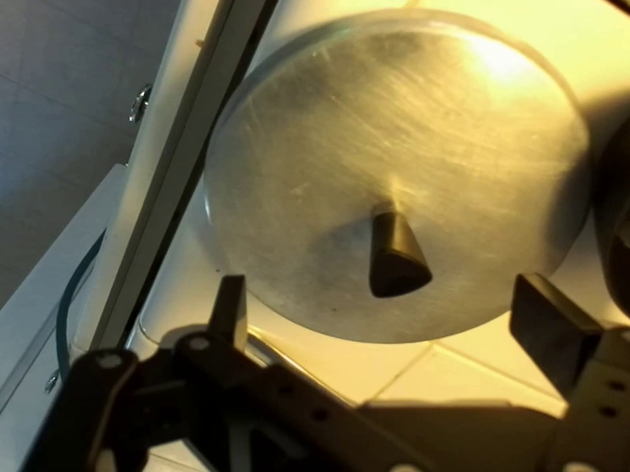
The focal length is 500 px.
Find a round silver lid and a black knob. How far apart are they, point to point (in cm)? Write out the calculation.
Round silver lid: pixel (407, 114), depth ~ 17.4 cm
Black knob: pixel (401, 274), depth ~ 17.2 cm
Offset in the image plane ~ 5.6 cm
Depth offset = 17.4 - 17.2 = 0.2 cm
Total distance = sqrt(offset in the image plane**2 + depth offset**2) = sqrt(5.6**2 + 0.2**2) = 5.6 cm
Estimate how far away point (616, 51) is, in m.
0.176
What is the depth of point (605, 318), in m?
0.250
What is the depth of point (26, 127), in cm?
133.4
